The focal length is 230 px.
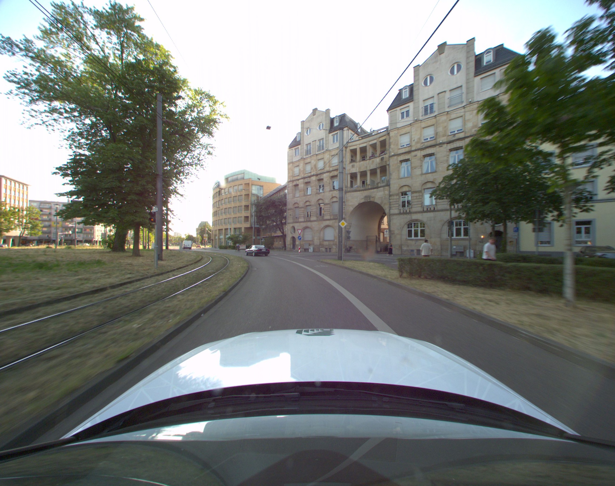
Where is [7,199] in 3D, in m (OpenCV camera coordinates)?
(-98.69, -13.39, 74.62)

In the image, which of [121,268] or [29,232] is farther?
[29,232]

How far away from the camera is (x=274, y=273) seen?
1223 centimetres

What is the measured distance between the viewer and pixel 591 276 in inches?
205

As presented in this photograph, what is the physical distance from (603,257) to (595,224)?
64.2 feet

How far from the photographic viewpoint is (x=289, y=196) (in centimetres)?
4507

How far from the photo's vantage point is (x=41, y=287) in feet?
21.8

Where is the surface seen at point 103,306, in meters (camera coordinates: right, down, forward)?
(-4.96, 1.52, 5.48)

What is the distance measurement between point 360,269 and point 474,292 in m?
6.03

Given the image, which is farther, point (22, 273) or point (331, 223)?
point (331, 223)

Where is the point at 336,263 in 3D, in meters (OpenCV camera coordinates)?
(1.65, 1.45, 15.29)

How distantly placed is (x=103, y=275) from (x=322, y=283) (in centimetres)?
834

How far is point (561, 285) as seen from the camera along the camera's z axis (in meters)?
5.65

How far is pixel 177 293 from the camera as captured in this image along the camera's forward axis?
677 centimetres

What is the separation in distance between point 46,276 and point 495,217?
20.0 metres

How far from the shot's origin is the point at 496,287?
6707 mm

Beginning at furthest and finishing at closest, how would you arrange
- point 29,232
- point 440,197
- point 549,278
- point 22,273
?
point 29,232
point 440,197
point 22,273
point 549,278

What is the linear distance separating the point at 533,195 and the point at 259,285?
15.5 m

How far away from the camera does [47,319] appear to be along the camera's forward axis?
14.8 feet

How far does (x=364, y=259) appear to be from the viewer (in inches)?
866

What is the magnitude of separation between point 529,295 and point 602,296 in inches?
50.4

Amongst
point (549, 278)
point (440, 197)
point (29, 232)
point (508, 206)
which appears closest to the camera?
point (549, 278)
